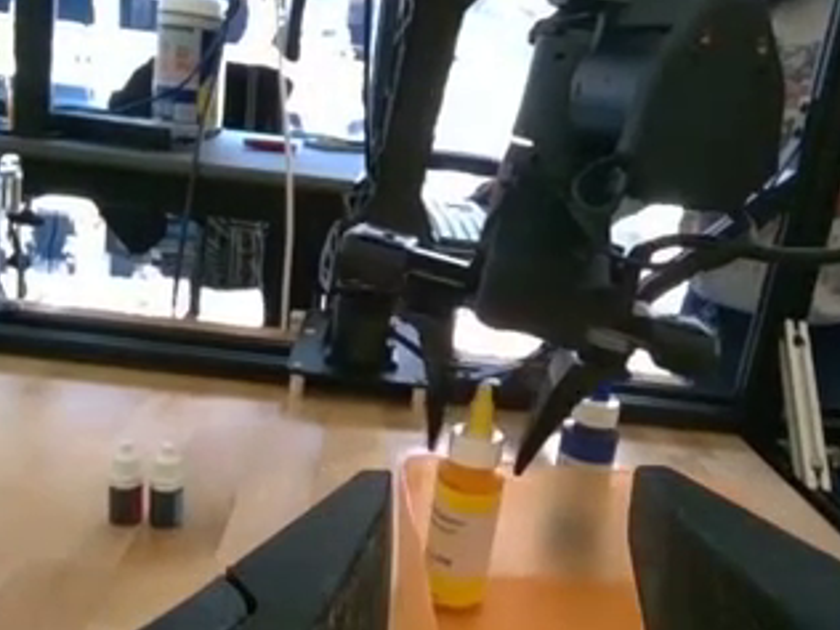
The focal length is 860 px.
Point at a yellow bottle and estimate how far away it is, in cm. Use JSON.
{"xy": [469, 471], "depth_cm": 43.0}
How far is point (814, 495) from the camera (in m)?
0.671
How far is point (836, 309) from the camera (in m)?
1.351
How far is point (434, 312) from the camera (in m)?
0.421
